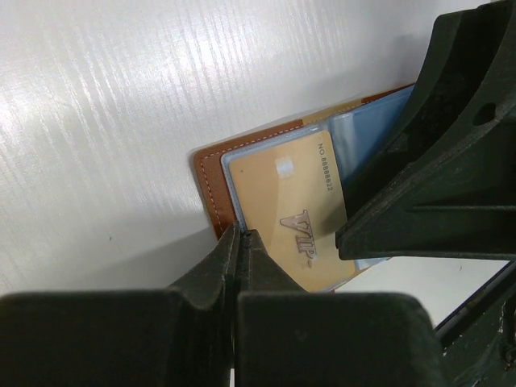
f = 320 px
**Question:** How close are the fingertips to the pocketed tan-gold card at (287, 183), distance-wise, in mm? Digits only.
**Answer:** 32

